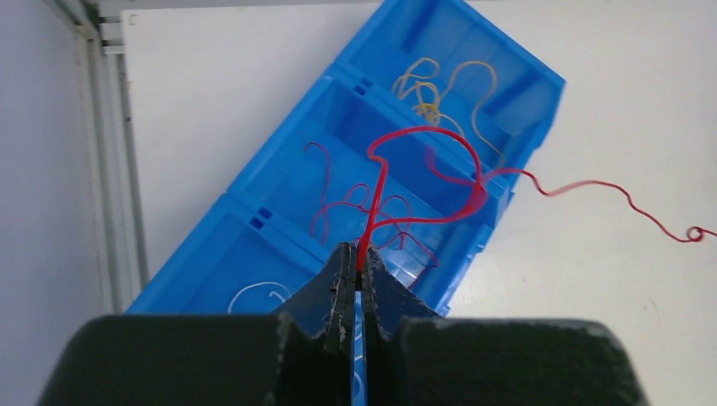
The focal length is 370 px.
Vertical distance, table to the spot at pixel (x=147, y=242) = 0.000 m
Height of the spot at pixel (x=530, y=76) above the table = 0.096 m
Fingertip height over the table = 0.267 m
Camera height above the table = 0.414 m
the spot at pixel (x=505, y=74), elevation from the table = 0.078 m
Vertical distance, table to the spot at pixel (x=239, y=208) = 0.114 m
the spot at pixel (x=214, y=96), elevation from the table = 0.000 m
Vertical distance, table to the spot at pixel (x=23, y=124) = 0.068 m
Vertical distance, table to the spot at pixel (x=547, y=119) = 0.064 m
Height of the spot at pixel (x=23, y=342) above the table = 0.083 m
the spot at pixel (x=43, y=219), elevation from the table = 0.051 m
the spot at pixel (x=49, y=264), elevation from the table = 0.047 m
